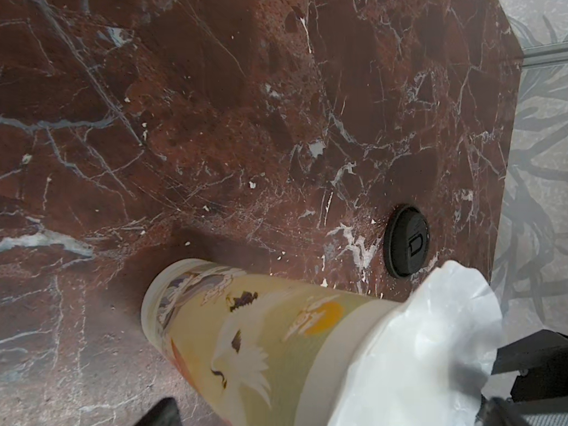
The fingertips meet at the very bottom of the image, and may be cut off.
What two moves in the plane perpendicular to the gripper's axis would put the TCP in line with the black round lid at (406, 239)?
right: 0.089 meters, then down: 0.141 meters

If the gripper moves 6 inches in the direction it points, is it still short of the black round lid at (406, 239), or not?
yes

